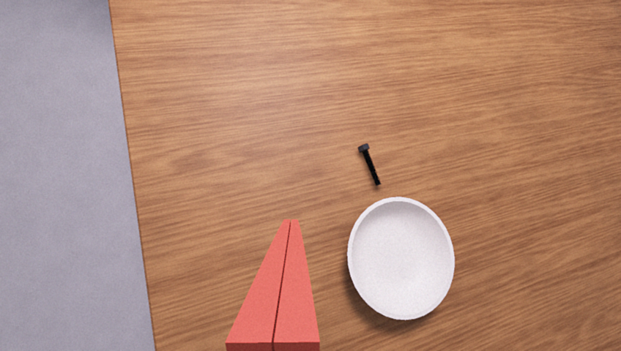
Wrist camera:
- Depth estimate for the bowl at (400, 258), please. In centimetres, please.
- The bowl at (400, 258) appears at a camera distance of 20.2 centimeters.
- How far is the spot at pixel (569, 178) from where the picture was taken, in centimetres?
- In this image, the depth of the spot at pixel (569, 178) is roughly 26.2 centimeters.
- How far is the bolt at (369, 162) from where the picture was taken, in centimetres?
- The distance between the lens and the bolt at (369, 162) is 21.2 centimeters.
